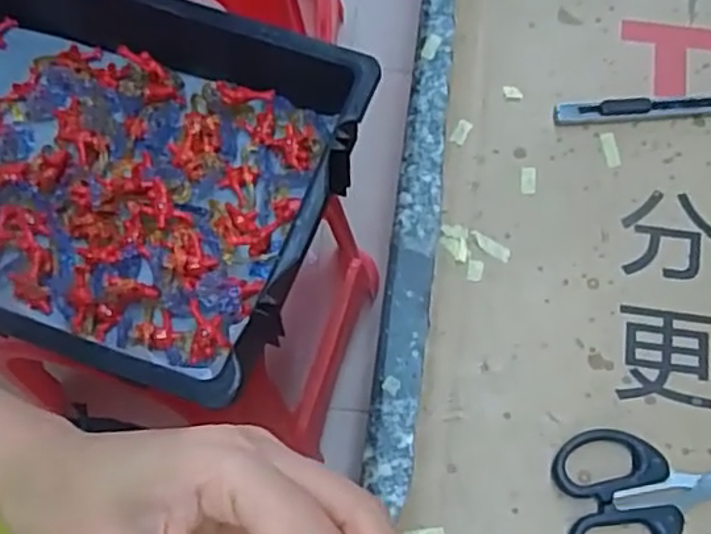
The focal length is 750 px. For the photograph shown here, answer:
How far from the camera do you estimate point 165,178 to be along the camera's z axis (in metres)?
0.66

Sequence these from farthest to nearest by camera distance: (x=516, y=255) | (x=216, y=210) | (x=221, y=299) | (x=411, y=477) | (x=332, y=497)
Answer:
(x=216, y=210) > (x=221, y=299) > (x=516, y=255) > (x=411, y=477) > (x=332, y=497)

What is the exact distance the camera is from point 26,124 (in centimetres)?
72.1

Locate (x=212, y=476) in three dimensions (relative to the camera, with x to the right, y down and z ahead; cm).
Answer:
(-4.0, 5.9, 20.8)

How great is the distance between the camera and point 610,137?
40.7cm

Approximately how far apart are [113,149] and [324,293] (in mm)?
548

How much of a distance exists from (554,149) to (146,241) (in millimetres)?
382

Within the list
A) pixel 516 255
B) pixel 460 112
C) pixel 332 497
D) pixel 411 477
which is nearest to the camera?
pixel 332 497

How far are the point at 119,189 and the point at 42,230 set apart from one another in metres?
0.09

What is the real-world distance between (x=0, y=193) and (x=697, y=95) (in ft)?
1.83

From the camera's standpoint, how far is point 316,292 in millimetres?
1208

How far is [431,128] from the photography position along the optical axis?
1.398 ft

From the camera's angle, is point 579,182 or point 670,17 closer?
point 579,182

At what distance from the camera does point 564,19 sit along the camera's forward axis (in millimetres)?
442

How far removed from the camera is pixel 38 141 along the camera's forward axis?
0.72 metres

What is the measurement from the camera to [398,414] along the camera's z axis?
0.36 m

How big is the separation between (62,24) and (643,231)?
601mm

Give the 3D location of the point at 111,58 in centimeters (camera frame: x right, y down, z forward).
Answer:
(-23.2, -19.7, 75.6)

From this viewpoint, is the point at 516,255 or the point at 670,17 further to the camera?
the point at 670,17

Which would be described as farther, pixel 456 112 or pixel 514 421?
pixel 456 112

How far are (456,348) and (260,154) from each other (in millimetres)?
373

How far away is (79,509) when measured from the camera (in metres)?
0.21

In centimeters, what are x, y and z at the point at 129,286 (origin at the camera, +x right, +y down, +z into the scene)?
(-18.1, 1.7, 61.5)
